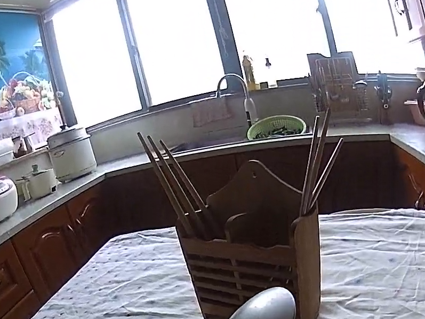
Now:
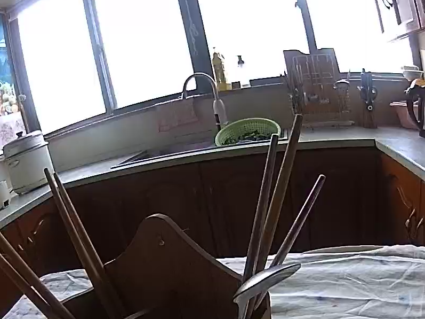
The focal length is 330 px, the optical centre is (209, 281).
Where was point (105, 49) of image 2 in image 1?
[139, 51]
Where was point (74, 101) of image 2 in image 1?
[111, 98]
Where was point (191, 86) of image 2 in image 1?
[223, 85]
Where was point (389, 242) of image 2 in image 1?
hidden
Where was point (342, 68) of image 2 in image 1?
[360, 70]
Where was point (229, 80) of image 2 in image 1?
[257, 81]
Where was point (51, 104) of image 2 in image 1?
[88, 101]
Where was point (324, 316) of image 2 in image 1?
[348, 249]
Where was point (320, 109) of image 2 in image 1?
[341, 108]
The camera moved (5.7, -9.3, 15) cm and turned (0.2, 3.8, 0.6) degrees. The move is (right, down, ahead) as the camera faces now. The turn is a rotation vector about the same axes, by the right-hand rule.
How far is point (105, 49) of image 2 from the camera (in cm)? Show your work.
In image 1: (139, 51)
Lens distortion: too large to triangulate
Depth by eye ≈ 173.2 cm
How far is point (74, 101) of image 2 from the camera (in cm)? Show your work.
In image 1: (111, 98)
Lens distortion: too large to triangulate
Depth by eye ≈ 195.0 cm
